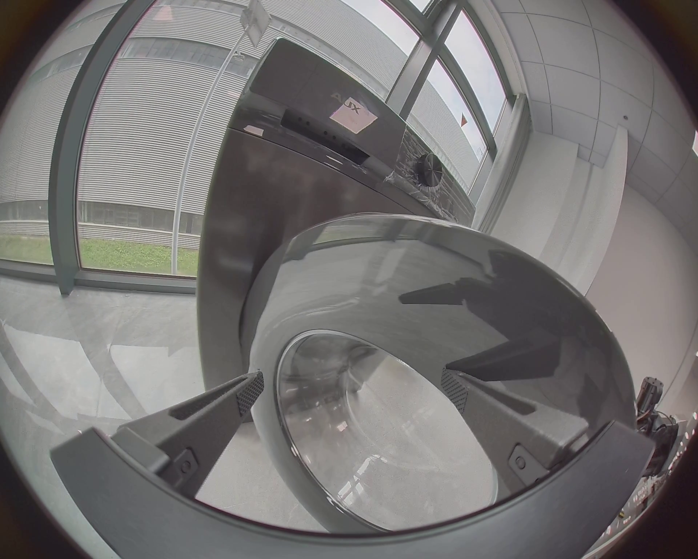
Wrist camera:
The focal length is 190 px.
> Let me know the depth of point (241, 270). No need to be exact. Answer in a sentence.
Its depth is about 0.24 metres.
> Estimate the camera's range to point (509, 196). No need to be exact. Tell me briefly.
About 1.90 metres.
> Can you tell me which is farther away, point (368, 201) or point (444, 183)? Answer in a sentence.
Point (444, 183) is deeper.
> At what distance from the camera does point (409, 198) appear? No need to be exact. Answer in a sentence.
I'd estimate 0.32 metres.
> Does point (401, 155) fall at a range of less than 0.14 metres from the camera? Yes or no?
No
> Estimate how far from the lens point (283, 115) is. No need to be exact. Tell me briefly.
0.16 metres from the camera.
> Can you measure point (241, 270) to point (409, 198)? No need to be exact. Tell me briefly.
approx 0.30 metres
